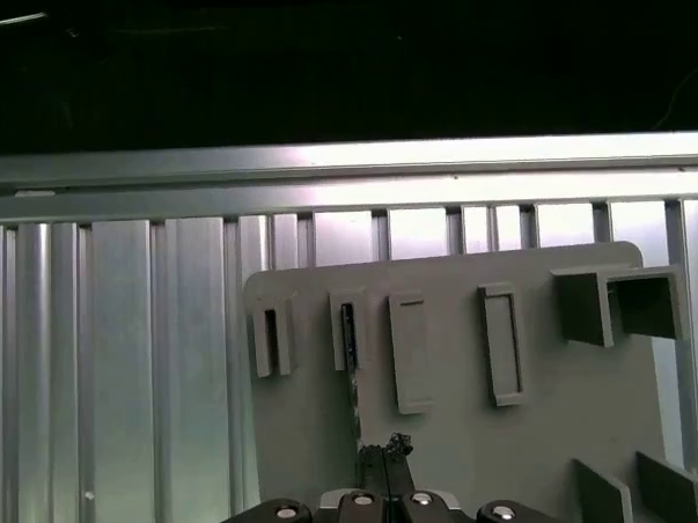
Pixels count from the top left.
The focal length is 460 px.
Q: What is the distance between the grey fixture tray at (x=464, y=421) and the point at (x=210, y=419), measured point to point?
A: 0.131 m or so.
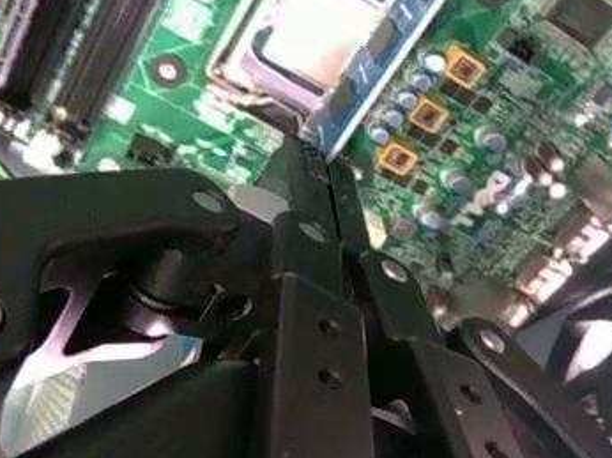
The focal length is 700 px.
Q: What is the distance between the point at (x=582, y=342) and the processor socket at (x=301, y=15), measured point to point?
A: 0.133 m or so.
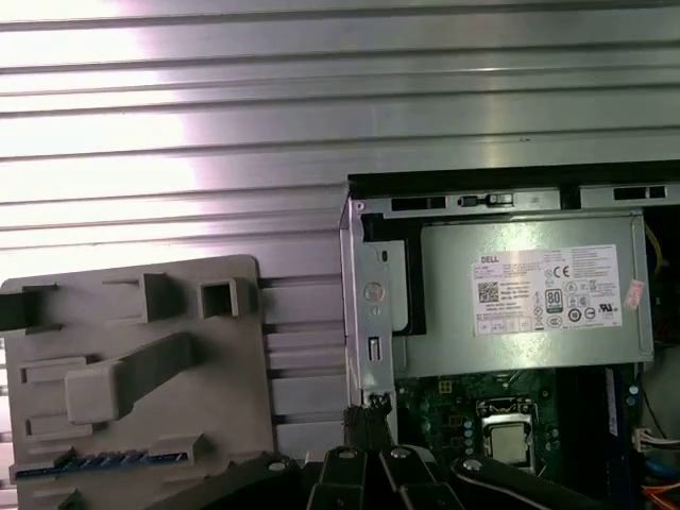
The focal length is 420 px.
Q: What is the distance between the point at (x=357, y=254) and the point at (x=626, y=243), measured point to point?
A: 0.141 m or so.
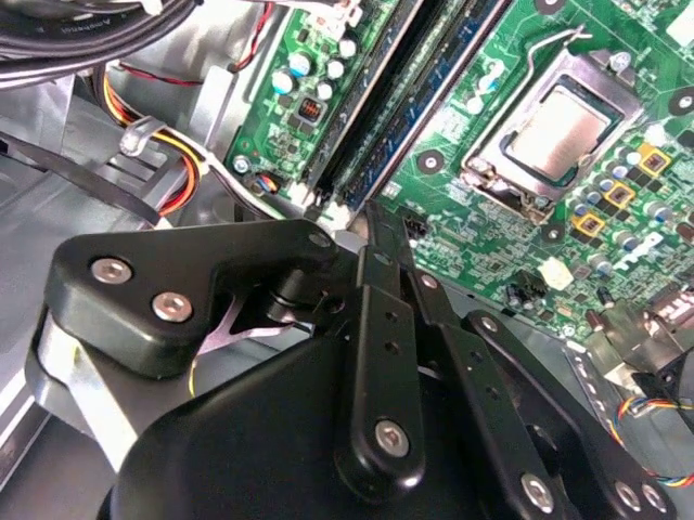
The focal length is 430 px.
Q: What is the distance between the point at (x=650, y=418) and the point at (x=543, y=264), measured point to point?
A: 0.096 m or so.
